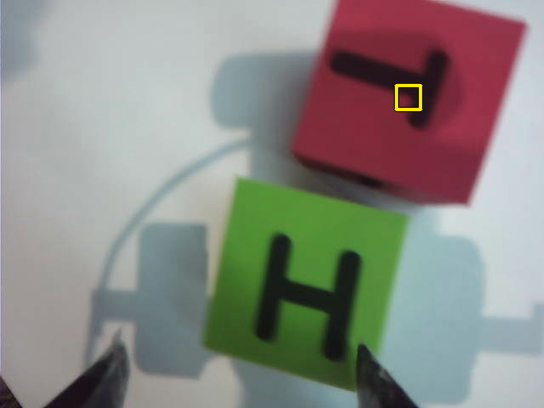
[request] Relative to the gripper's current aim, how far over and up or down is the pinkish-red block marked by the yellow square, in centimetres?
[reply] 4.4 centimeters right, 5.1 centimeters up.
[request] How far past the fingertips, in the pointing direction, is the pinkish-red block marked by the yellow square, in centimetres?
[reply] 4.5 centimeters.
